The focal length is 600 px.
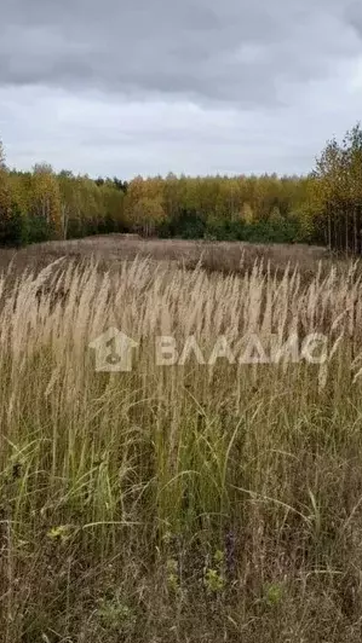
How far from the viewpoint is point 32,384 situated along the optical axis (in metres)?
2.92

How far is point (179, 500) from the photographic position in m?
2.24

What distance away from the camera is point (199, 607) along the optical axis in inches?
66.4

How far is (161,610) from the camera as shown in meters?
1.61

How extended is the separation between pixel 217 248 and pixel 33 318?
18.8 metres

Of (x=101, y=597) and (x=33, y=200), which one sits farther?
(x=33, y=200)

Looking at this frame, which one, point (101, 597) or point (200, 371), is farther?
point (200, 371)

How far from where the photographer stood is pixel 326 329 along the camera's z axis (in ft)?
14.0

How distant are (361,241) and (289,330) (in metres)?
24.4

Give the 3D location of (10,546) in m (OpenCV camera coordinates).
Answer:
(-0.49, 0.65, 1.69)

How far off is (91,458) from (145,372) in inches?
26.3

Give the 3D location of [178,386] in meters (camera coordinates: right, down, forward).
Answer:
(-0.01, 0.30, 2.70)

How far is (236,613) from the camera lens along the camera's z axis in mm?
1650

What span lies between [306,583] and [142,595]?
1.72 feet

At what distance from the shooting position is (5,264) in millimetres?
16662

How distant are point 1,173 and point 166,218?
1402 inches

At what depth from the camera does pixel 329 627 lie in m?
1.60

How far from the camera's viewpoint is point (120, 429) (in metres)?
2.65

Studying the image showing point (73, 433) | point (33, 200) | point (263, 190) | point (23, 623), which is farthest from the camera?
point (263, 190)

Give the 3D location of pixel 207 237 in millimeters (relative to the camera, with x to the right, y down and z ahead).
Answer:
(1682, -5249, 37538)

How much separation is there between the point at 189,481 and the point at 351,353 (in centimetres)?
167

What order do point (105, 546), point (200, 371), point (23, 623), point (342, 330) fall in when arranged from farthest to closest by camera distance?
point (342, 330) > point (200, 371) > point (105, 546) > point (23, 623)

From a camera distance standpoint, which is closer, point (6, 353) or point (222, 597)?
point (222, 597)
